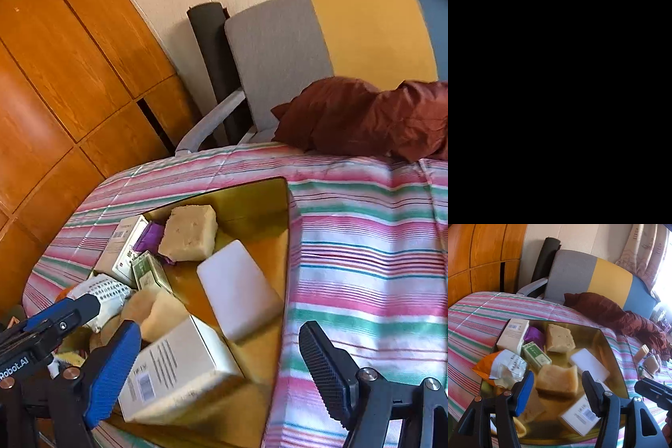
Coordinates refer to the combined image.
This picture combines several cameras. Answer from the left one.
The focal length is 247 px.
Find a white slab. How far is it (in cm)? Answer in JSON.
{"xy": [237, 287], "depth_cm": 22.2}
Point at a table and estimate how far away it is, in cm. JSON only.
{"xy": [359, 256], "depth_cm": 21.4}
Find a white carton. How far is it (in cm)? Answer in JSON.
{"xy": [180, 367], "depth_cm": 16.3}
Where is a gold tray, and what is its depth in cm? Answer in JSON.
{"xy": [280, 232], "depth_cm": 27.8}
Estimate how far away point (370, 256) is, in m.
0.21
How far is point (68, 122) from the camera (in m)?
0.73
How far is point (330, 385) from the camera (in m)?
0.08
